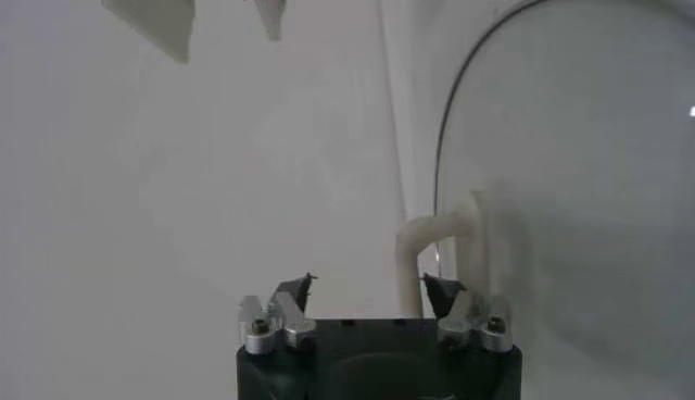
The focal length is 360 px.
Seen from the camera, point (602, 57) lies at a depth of 13 cm.
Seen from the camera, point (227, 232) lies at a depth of 47 cm.
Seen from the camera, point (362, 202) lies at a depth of 49 cm.
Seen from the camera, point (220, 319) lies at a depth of 47 cm.
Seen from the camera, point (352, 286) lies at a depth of 50 cm.
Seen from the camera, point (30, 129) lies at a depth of 43 cm.
